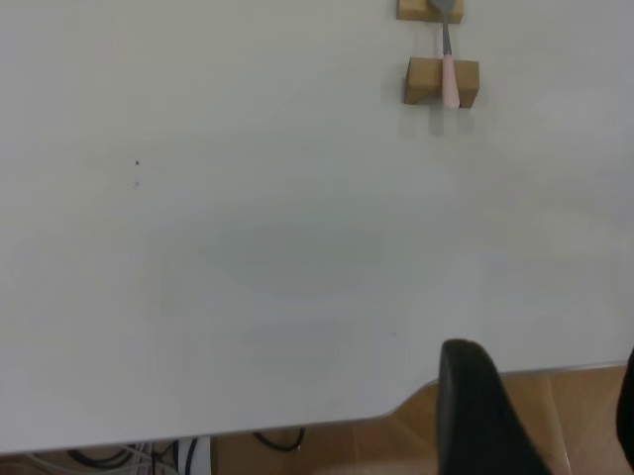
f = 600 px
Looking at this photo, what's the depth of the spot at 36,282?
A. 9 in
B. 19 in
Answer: B
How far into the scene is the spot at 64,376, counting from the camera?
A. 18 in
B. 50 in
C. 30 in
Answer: A
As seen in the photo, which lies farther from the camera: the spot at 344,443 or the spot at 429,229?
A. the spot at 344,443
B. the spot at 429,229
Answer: A
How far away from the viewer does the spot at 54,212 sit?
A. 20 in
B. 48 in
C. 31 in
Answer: A
